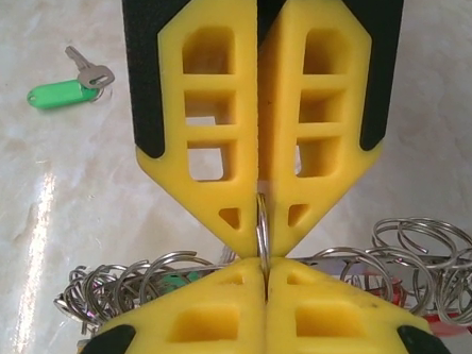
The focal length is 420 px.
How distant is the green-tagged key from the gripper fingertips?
Close to 26.9 centimetres.
